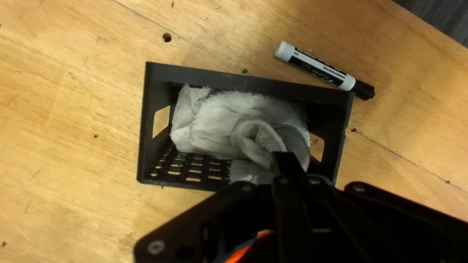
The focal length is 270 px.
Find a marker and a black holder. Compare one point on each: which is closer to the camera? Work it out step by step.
Marker: at (288, 53), depth: about 27.9 cm
Black holder: at (169, 167), depth: about 20.5 cm
Comparison: 20.5 < 27.9
Answer: black holder
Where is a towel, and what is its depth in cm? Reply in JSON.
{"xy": [234, 125], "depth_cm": 20.1}
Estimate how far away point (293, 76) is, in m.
0.301
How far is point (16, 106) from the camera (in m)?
0.287
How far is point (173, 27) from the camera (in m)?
0.284
